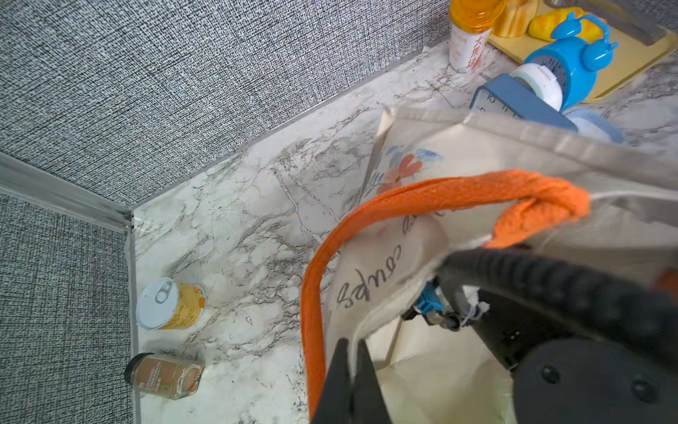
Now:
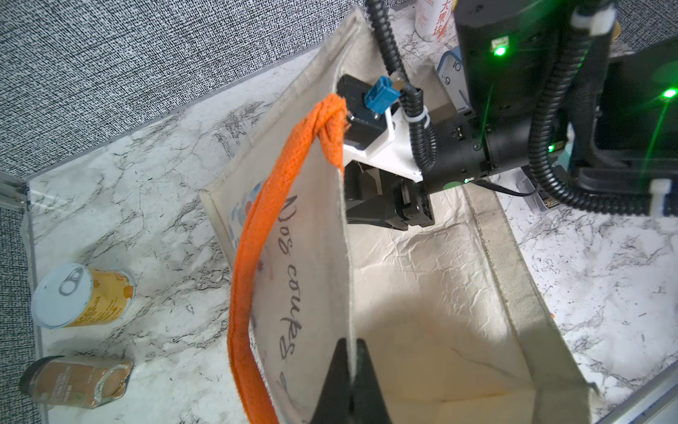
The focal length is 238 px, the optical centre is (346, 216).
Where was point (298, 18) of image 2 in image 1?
[341, 64]
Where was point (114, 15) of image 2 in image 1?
[202, 82]
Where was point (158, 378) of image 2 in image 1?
[223, 379]
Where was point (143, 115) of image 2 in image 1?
[215, 154]
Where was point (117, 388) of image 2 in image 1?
[192, 385]
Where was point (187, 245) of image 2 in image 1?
[247, 264]
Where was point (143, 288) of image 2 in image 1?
[212, 300]
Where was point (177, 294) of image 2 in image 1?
[238, 307]
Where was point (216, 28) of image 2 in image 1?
[275, 81]
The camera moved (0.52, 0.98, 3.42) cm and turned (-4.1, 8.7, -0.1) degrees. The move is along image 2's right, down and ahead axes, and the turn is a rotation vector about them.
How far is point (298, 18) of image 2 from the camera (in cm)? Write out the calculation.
Match in image 1: (341, 64)
Lens distortion: small, but non-square pixels can throw off triangulation
Depth by eye ≈ 46.6 cm
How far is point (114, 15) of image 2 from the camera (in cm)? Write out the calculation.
Match in image 1: (202, 82)
Lens distortion: small, but non-square pixels can throw off triangulation
Depth by eye ≈ 34.5 cm
